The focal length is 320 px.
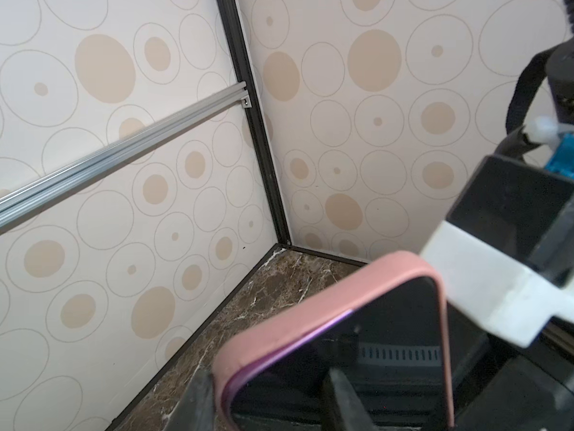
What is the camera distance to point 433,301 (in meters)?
0.097

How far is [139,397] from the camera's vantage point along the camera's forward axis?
2.098 feet

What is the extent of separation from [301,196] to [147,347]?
51.4cm

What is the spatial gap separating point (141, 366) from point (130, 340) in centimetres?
6.7

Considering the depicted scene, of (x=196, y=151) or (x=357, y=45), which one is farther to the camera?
(x=196, y=151)

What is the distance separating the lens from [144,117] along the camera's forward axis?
1.995 ft

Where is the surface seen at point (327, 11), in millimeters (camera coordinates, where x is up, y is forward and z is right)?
(374, 625, 77)

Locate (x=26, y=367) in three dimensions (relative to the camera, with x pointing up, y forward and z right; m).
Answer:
(-0.232, 0.507, -0.428)

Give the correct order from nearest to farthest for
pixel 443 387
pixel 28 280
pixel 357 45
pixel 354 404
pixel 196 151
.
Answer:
pixel 354 404
pixel 443 387
pixel 28 280
pixel 357 45
pixel 196 151

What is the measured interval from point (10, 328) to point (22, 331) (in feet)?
0.057

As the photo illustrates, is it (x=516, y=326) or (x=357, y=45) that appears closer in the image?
(x=516, y=326)

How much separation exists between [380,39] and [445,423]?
60.8cm

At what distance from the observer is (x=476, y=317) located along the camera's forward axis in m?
0.098

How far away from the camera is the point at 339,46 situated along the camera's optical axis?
2.119ft

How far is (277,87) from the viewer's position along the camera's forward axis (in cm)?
77.2

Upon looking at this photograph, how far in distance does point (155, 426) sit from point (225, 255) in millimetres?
375

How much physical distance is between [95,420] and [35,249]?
34.1cm

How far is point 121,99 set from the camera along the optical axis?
569mm

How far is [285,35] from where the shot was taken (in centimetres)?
69.4

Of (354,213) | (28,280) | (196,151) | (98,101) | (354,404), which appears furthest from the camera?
(354,213)

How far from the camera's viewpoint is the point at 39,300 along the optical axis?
510mm

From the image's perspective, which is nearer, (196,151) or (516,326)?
(516,326)

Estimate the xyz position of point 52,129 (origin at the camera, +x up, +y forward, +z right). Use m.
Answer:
(0.129, 0.487, -0.376)
